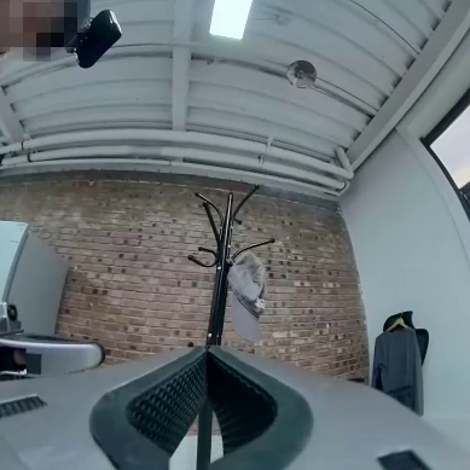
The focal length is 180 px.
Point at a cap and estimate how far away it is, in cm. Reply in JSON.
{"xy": [248, 272], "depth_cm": 55.8}
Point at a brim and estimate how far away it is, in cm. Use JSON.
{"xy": [245, 319], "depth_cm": 49.5}
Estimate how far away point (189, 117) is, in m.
1.49
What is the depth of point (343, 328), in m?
1.35
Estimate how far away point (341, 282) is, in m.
1.51
